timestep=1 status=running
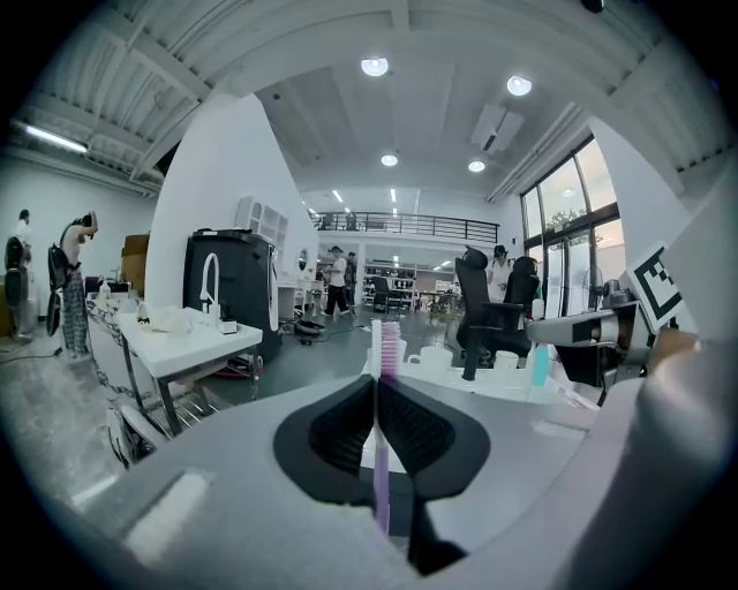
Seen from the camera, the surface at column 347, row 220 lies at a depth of 6.45 m.
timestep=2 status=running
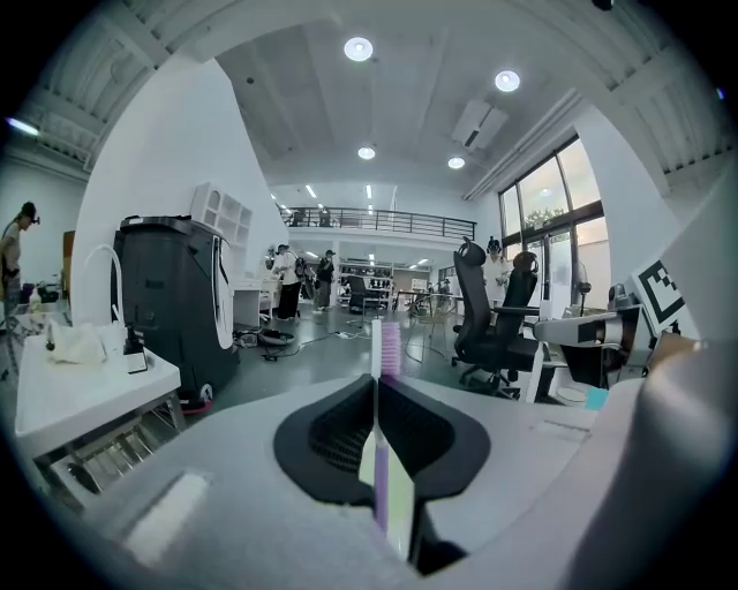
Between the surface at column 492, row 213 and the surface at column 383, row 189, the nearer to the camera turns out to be the surface at column 492, row 213.
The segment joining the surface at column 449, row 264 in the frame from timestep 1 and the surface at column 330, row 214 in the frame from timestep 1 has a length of 5.08 m.
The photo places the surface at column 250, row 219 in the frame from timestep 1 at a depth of 2.09 m.
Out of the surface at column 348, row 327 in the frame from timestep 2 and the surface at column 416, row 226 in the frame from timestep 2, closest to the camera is the surface at column 348, row 327 in the frame from timestep 2.
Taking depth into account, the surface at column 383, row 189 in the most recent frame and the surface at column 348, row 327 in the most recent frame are 5.63 m apart.
